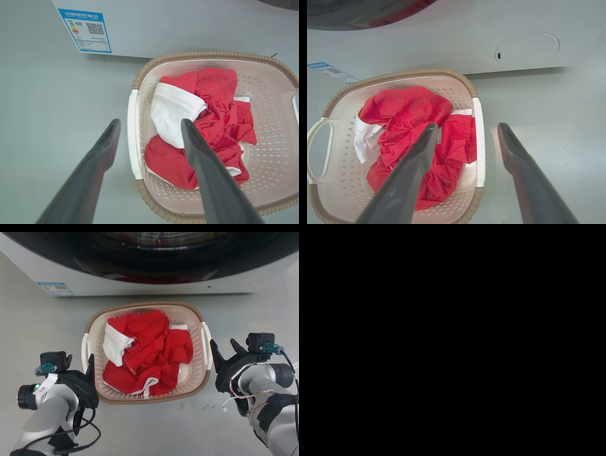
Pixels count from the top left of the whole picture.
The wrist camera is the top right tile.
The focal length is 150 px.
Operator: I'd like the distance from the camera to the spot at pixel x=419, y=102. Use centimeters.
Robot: 25.8 centimeters.
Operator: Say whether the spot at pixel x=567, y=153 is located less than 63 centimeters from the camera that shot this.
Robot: Yes.
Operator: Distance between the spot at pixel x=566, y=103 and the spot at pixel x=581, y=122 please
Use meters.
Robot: 0.047 meters.
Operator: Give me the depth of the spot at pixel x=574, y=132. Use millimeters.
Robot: 271 millimeters.
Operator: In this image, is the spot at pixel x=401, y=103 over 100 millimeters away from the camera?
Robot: Yes.
